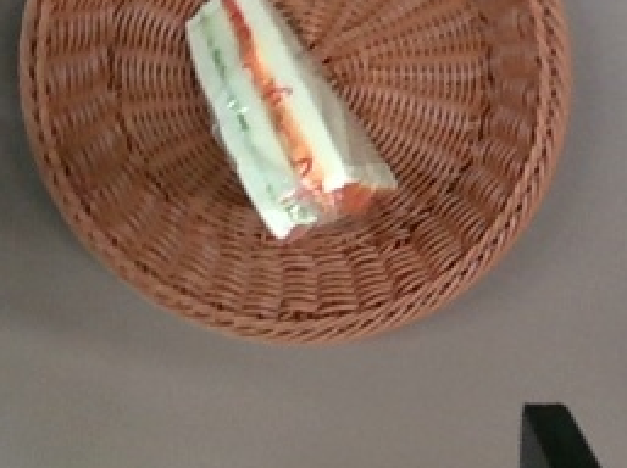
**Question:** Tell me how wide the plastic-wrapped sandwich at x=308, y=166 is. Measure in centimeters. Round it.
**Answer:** 6 centimeters.

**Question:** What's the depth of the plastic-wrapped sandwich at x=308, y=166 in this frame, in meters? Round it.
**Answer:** 0.44 meters.

